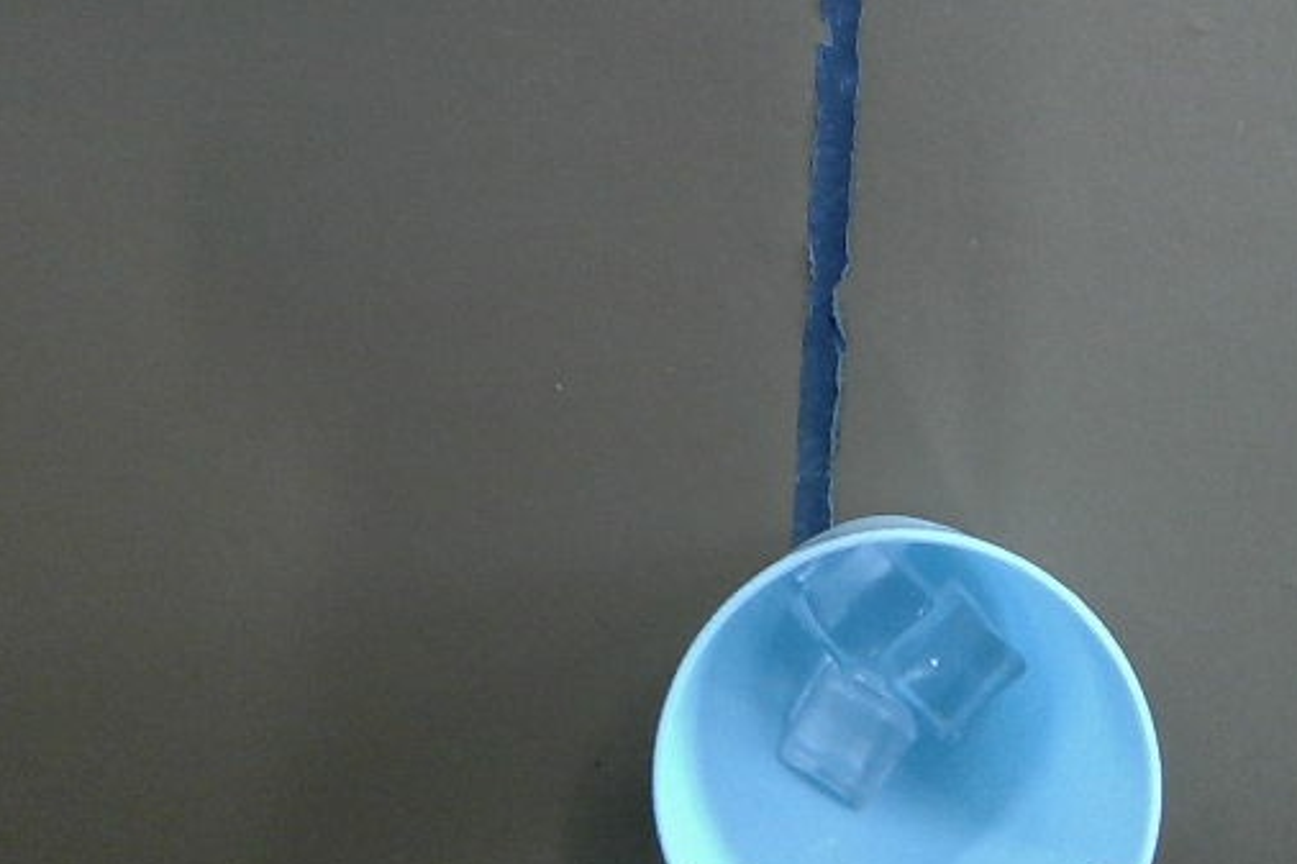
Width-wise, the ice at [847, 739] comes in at 1.0 inches.
